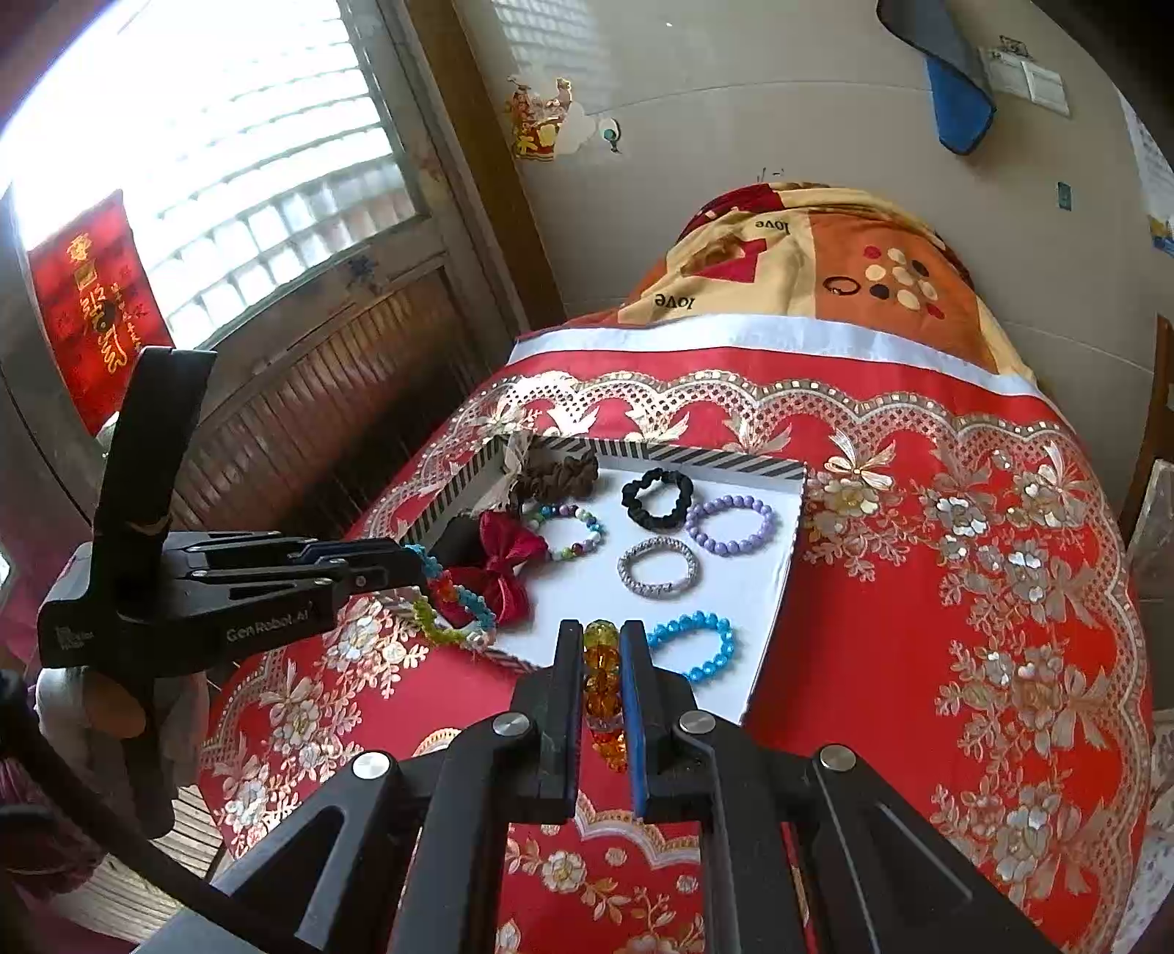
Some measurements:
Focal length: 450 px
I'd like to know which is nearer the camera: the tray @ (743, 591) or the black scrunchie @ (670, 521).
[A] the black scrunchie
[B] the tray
B
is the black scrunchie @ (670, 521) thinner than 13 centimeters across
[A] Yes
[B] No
A
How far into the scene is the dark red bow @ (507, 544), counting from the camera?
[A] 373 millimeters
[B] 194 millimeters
A
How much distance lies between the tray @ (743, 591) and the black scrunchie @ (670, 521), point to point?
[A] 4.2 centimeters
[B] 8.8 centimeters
B
